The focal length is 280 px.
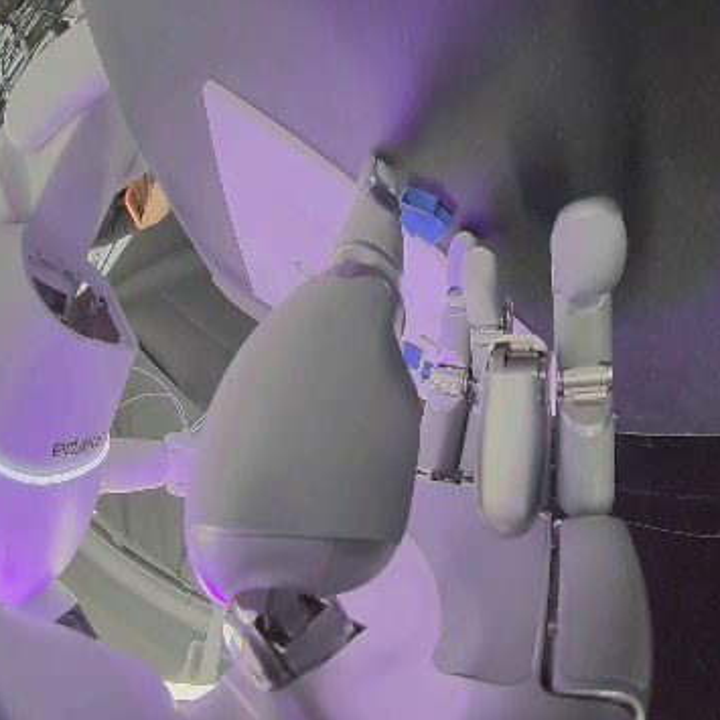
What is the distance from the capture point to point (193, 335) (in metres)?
1.222

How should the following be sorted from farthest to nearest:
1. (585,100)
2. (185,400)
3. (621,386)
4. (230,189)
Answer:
(185,400), (230,189), (621,386), (585,100)

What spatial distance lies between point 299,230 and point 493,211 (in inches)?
5.55

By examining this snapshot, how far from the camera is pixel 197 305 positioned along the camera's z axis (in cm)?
126.7

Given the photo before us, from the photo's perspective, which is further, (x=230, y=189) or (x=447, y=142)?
(x=230, y=189)

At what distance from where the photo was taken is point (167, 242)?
1276 millimetres

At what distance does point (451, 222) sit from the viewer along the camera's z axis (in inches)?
4.60

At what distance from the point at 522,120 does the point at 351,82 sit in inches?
2.48

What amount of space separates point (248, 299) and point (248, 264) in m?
0.255

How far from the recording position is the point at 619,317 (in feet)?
0.336

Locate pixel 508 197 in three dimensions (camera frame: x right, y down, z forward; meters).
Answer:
(0.059, -0.052, 0.092)

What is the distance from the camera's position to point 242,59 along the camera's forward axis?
0.091 m

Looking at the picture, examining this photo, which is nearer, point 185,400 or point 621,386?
point 621,386

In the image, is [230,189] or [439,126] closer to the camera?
[439,126]

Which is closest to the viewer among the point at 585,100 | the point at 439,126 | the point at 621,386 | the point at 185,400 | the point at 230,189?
the point at 585,100

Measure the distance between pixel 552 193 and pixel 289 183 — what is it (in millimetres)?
143

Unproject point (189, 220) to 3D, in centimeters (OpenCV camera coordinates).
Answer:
(-24.7, -14.8, 33.3)

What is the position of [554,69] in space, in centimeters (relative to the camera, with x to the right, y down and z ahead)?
(5.0, -6.2, 4.3)

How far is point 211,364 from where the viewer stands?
1224mm

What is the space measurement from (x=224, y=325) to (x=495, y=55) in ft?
4.706

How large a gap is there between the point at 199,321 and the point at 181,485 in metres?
0.883

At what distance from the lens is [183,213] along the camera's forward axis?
32.6 centimetres

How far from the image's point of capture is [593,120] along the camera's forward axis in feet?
0.154
